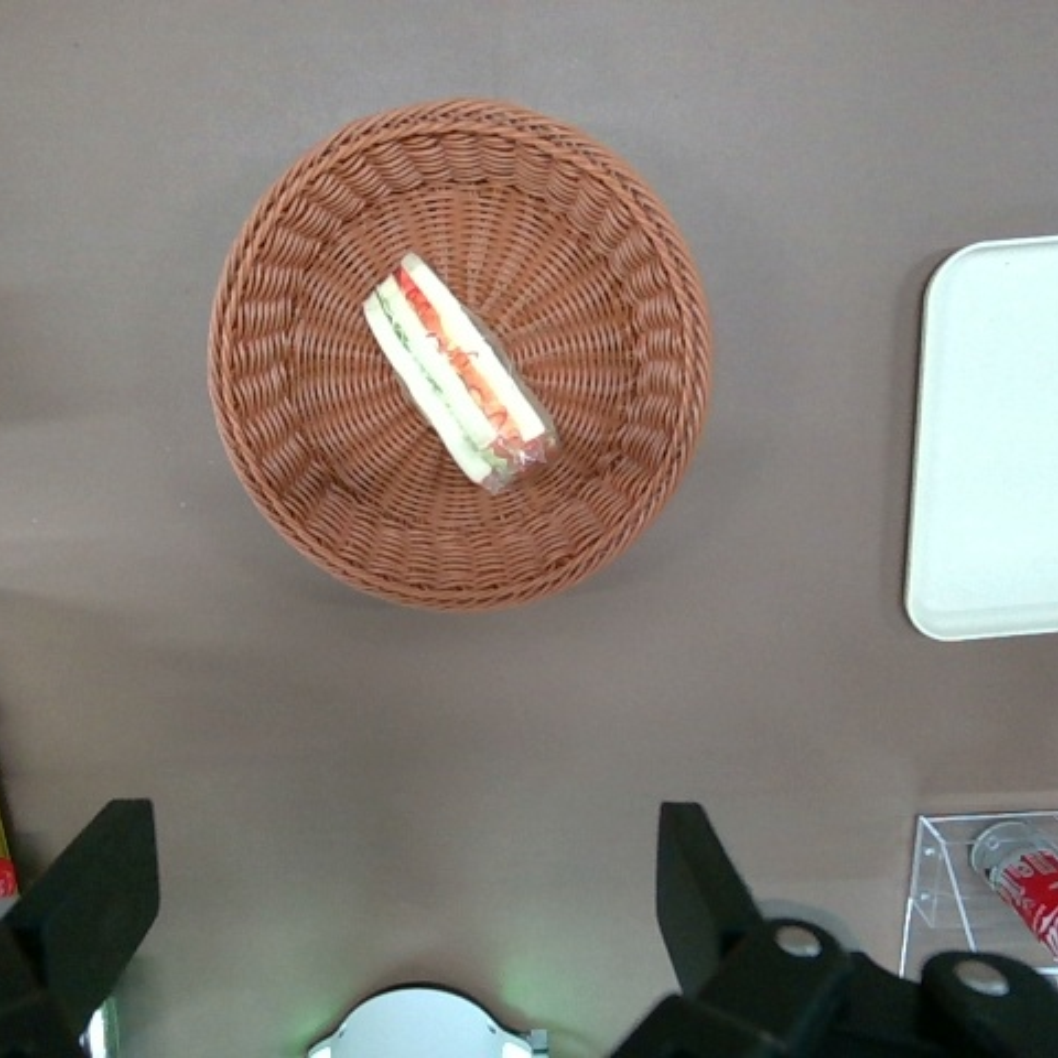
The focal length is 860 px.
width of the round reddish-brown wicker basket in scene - 0.288 m
